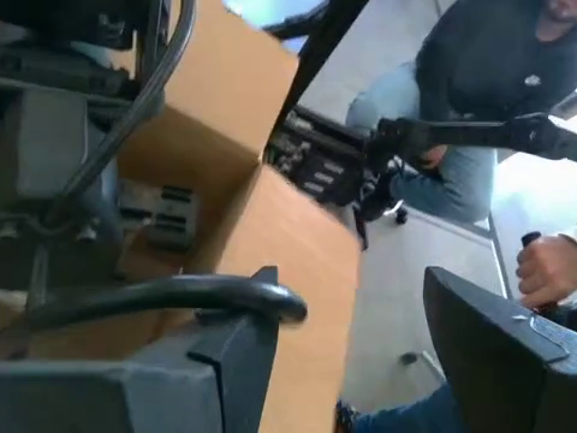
Checking: how far is the point at (416, 327) from my camera right now? (Unit: metres) Roughly is fine.
Approximately 1.74 metres

Checking: how far is the seated person at (480, 83) from my camera right now? (Unit: metres) Roughly is fine.
Approximately 1.21 metres

Checking: how far is the point at (262, 280) from my camera right now? (Unit: metres) Roughly is fine.
Approximately 0.09 metres

Checking: how far is the point at (463, 47) from my camera right now? (Unit: metres) Roughly is fine.
Approximately 1.22 metres

Checking: how far is the point at (531, 27) from my camera right now? (Unit: metres) Roughly is fine.
Approximately 1.08 metres

Checking: how far is the point at (55, 148) from my camera right now? (Unit: metres) Roughly is fine.
Approximately 0.16 metres

